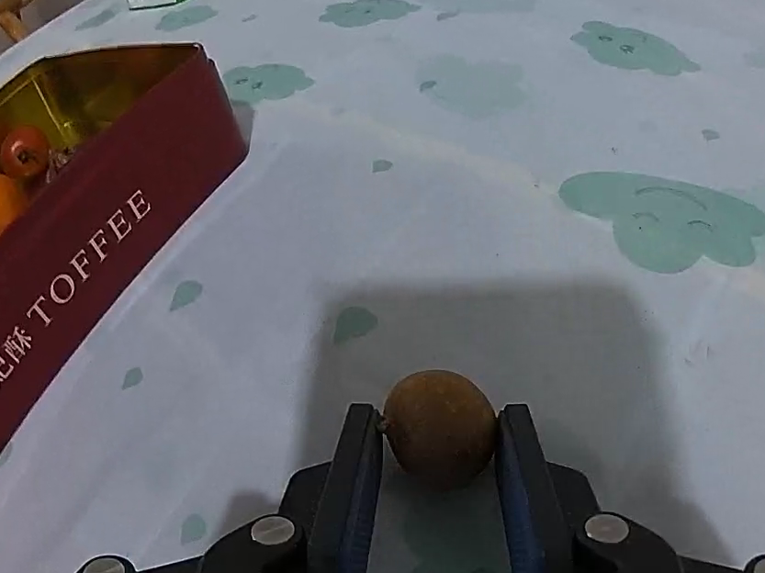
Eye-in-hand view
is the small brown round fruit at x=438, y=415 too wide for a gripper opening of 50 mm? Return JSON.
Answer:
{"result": false}
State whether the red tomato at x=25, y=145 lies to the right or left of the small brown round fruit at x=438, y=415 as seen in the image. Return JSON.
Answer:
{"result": "left"}
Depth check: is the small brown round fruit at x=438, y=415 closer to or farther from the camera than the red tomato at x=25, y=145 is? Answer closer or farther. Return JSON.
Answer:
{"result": "closer"}
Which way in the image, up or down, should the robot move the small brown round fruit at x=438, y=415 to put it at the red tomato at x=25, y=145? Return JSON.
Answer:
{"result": "up"}
